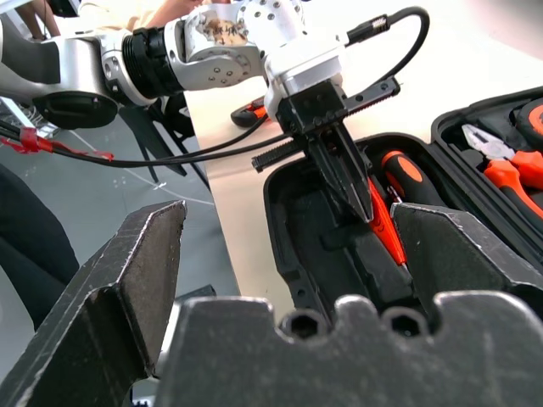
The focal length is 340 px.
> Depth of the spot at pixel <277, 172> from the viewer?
0.283m
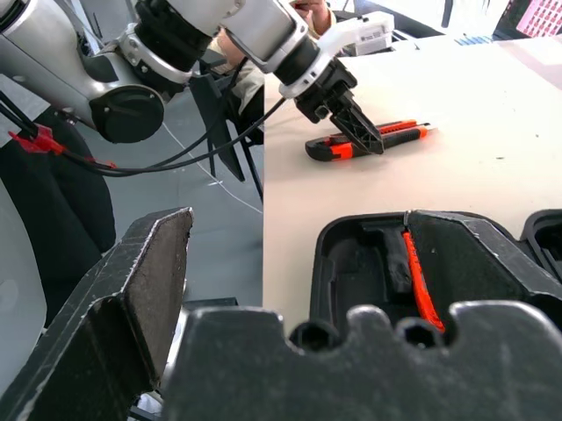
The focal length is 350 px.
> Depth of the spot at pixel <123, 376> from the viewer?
0.062m
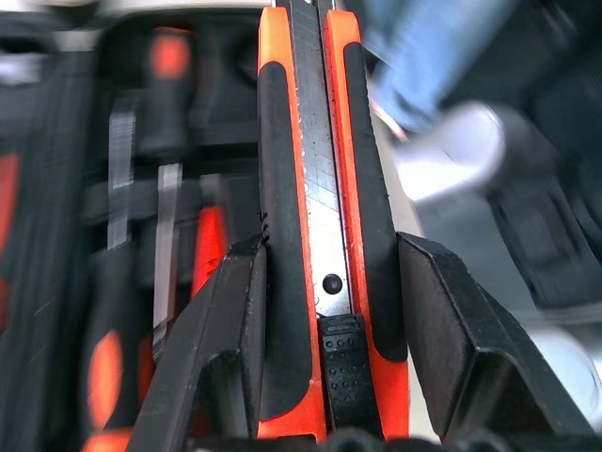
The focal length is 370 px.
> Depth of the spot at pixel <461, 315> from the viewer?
0.064m
